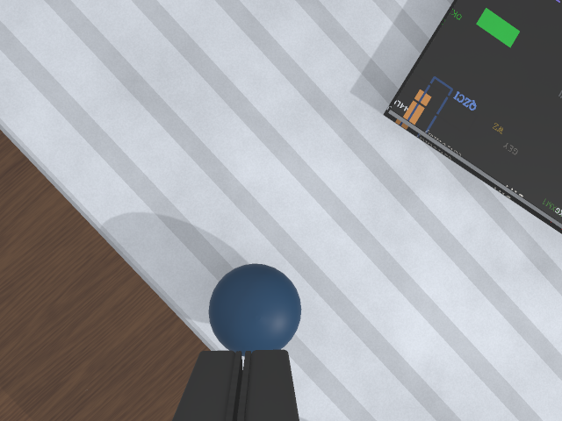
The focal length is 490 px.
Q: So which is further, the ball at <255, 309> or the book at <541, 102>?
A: The book is deeper.
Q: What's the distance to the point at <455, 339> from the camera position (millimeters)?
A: About 241 mm.
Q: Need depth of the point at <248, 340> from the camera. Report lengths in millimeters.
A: Around 193 mm.
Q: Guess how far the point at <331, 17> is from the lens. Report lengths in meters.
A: It's 0.242 m away.
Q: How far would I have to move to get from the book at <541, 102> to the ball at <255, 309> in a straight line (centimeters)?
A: Around 17.3 cm, point to point.
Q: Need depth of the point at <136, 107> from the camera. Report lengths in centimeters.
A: Maybe 23.0 cm.
